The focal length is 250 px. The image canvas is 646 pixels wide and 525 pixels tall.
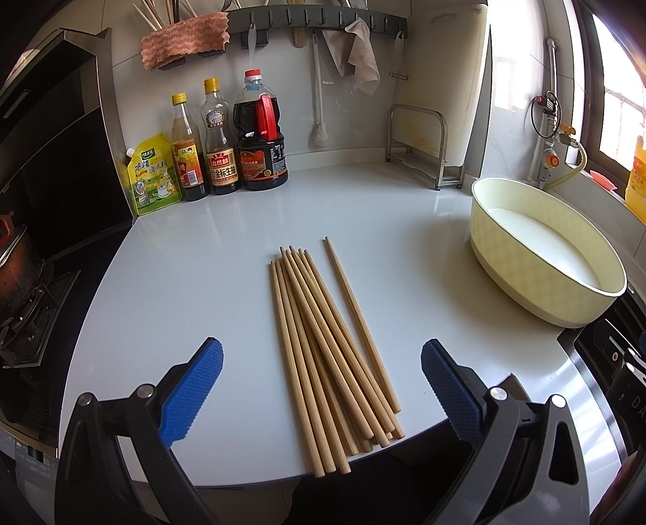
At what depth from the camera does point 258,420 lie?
159 millimetres

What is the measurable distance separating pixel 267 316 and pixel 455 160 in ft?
1.435

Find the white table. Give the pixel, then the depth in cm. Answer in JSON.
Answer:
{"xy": [194, 282], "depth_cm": 28.1}

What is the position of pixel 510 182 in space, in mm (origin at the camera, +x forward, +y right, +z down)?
(322, 333, -156)

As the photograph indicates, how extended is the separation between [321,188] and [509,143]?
1.513ft

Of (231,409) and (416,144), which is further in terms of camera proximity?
(416,144)

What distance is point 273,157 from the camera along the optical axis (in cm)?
44.9

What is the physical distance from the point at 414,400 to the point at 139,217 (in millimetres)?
624

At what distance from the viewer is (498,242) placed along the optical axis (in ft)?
0.707

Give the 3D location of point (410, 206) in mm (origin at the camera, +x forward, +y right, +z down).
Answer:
(405, 156, -113)

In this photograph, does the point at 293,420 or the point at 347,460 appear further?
the point at 293,420

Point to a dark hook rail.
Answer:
(315, 17)

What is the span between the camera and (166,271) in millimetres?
301

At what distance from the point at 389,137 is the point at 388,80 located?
0.163m

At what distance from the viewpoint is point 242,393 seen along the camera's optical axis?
0.176 metres

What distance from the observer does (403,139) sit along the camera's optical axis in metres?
0.527

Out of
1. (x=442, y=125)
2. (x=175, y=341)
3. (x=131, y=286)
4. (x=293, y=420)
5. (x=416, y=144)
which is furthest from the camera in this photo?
(x=416, y=144)

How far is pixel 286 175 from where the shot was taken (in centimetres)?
50.4

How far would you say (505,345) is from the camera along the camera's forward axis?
0.618ft

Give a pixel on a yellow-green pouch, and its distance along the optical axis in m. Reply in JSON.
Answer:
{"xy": [151, 175], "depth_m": 0.440}
